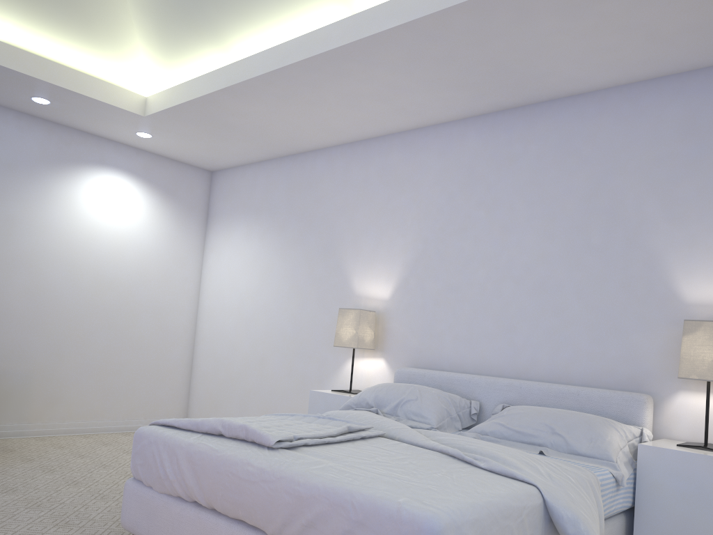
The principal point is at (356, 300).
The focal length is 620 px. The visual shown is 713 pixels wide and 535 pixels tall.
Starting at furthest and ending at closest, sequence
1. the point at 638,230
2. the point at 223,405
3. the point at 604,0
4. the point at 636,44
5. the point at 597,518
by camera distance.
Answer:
the point at 223,405
the point at 638,230
the point at 636,44
the point at 604,0
the point at 597,518

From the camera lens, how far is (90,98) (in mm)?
4341

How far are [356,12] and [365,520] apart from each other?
2.70 meters

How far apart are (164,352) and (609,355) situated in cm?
394

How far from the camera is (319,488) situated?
1.92 m

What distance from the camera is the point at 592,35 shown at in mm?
2941

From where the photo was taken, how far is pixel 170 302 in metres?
5.74

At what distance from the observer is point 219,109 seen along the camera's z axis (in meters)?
4.34

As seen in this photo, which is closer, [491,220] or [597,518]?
[597,518]

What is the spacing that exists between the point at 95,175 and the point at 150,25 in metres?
1.55

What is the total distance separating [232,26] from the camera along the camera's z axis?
3.83 meters

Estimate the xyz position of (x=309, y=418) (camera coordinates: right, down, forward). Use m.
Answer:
(-0.23, 0.57, 3.01)

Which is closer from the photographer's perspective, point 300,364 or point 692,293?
point 692,293

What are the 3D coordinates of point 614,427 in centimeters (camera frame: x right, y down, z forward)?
(121, 60, 290)

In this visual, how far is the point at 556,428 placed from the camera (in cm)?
295

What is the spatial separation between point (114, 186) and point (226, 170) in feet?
3.46

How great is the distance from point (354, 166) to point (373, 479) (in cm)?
322

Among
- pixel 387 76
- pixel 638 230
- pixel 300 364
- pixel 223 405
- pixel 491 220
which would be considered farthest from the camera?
pixel 223 405

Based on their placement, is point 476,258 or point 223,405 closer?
point 476,258

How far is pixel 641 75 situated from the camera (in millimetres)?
3307

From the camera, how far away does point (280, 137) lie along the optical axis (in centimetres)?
484

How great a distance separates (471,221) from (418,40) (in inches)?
49.8

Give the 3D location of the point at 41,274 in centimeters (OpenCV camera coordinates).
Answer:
(-250, -21, 489)
